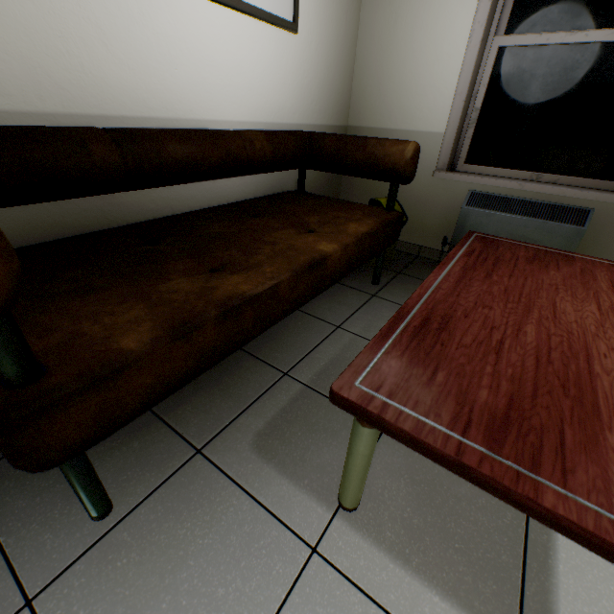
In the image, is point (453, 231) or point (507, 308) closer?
point (507, 308)

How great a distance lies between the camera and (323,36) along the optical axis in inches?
85.0

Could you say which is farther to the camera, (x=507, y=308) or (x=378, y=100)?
(x=378, y=100)

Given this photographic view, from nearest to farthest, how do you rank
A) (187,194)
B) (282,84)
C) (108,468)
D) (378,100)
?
(108,468), (187,194), (282,84), (378,100)

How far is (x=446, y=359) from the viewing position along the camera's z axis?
80 cm

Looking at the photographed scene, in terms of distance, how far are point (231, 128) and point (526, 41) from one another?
6.62 feet

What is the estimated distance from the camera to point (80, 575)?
80cm

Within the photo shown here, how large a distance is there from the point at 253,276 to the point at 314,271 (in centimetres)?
27

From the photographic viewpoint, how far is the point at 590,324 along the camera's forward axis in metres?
0.99

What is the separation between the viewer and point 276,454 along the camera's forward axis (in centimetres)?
111

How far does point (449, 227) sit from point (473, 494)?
2.18m

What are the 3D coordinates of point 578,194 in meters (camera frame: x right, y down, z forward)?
(1.78, -0.74, 2.02)

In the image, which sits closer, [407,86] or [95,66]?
[95,66]

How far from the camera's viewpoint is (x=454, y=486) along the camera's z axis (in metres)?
1.05

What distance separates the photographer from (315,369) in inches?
58.9

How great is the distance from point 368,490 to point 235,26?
224 centimetres

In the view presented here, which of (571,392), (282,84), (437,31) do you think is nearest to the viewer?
(571,392)

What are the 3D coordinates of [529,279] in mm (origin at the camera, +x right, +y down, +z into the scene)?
(913, -112, 1262)

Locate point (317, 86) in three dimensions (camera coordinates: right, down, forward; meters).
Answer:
(0.07, -1.63, 2.28)

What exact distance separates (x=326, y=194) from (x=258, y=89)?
1162 millimetres

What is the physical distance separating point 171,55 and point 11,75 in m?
0.65

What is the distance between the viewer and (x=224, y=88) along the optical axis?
167 cm

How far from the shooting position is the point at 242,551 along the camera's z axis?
86cm
